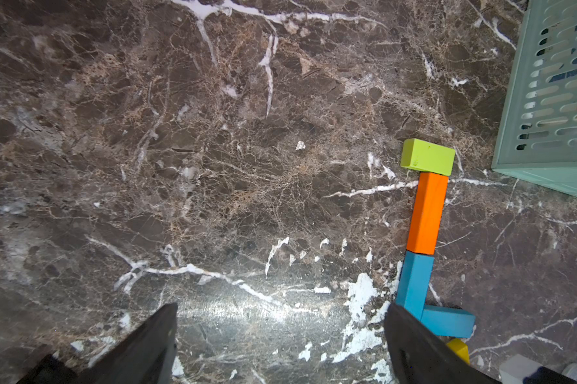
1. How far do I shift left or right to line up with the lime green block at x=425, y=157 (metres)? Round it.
Just about 0.16 metres to the right.
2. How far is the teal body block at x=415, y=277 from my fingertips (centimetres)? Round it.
23 centimetres in a straight line.
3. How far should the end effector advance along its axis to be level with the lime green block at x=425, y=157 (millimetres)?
It's 177 millimetres.
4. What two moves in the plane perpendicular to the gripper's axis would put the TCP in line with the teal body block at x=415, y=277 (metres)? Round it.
Go 0.16 metres to the right and 0.11 metres down.
